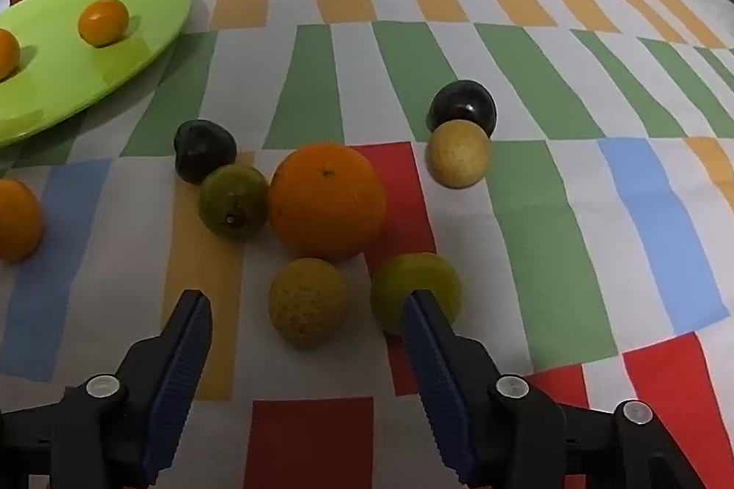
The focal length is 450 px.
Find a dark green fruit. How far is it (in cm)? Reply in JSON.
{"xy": [204, 146], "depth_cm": 17.7}
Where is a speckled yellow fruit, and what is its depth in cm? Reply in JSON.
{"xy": [460, 146], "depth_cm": 16.8}
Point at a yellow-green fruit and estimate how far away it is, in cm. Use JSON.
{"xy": [309, 290], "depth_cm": 13.0}
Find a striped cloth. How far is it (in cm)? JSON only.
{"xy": [664, 238], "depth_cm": 15.4}
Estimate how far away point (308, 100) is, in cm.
22.4
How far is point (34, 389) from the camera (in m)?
0.127
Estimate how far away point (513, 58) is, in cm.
24.7
